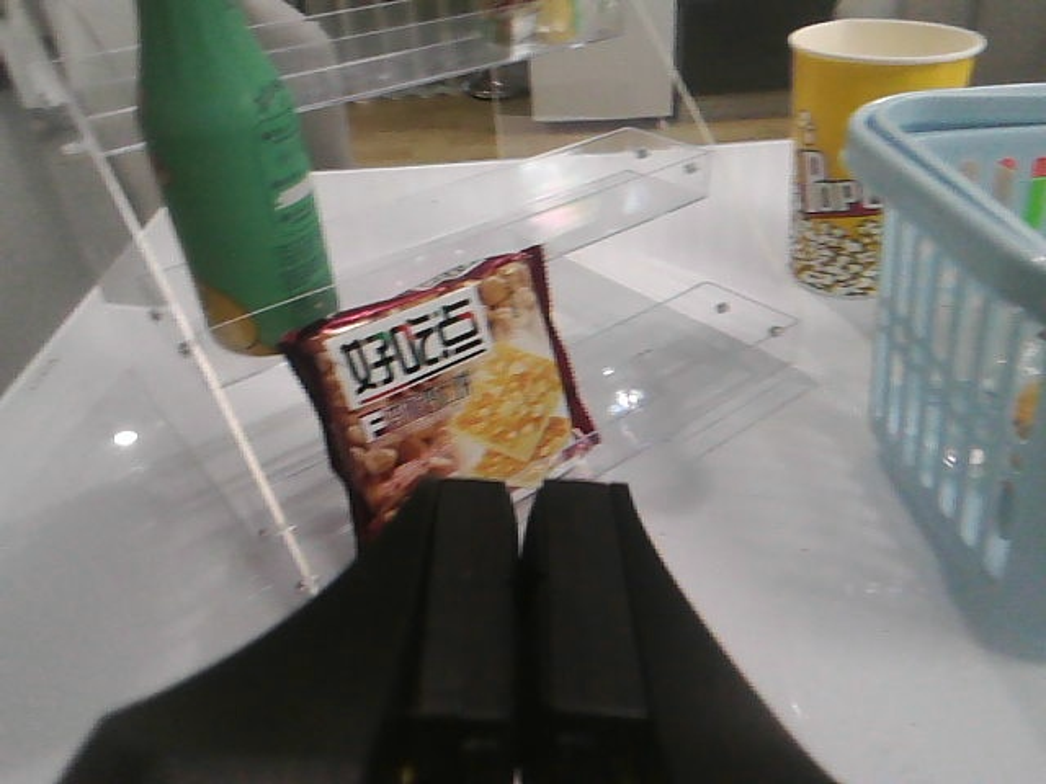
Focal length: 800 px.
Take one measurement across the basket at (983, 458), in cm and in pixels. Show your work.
True span ≈ 23.2 cm
Edge pixels: (945, 90), (945, 572)
Span in pixels = 572 - 90 = 482 px
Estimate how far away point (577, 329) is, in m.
0.593
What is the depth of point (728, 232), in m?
0.724
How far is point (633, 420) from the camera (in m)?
0.495
